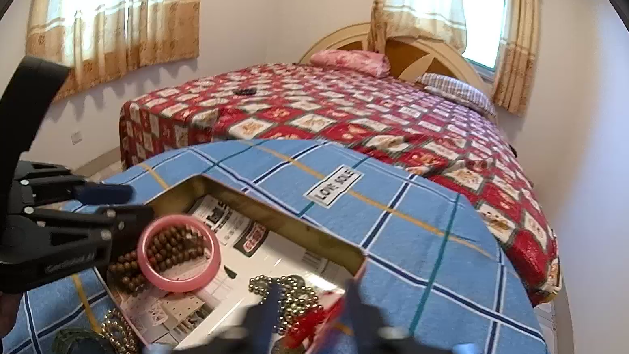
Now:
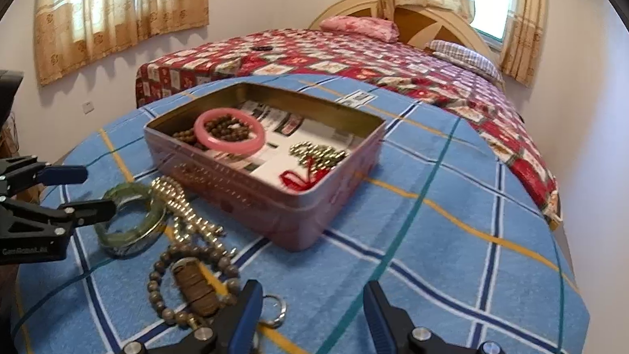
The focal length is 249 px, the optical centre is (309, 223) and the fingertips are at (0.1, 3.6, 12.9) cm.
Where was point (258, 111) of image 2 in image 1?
[218, 211]
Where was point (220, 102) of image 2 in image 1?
[176, 196]
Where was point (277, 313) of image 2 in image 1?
out of view
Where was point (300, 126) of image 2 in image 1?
[265, 240]
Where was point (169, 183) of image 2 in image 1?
[120, 322]
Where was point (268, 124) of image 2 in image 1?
[228, 233]
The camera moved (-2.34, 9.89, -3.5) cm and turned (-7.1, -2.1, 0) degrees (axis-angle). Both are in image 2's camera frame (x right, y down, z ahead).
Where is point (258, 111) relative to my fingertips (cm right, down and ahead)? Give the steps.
Match in image 1: (218, 211)
Lens distortion: too large to triangulate
Depth ≈ 29.2 cm
Right of the camera ≈ -6.6 cm
Down from the camera ≈ -14.4 cm
Offset = (right, down, depth) - fingertips = (-6.6, -14.4, 29.2) - (0.1, 3.6, 12.9) = (-6.7, -18.0, 16.3) cm
If I closed now, would that point be between the fingertips? no
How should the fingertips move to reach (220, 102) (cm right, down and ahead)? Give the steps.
Match in image 1: (176, 196)
Lens distortion: too large to triangulate
Depth ≈ 27.0 cm
Right of the camera ≈ -11.1 cm
Down from the camera ≈ -15.0 cm
Offset = (right, down, depth) - fingertips = (-11.1, -15.0, 27.0) - (0.1, 3.6, 12.9) = (-11.2, -18.6, 14.1) cm
If I closed now, would that point be between the fingertips? no
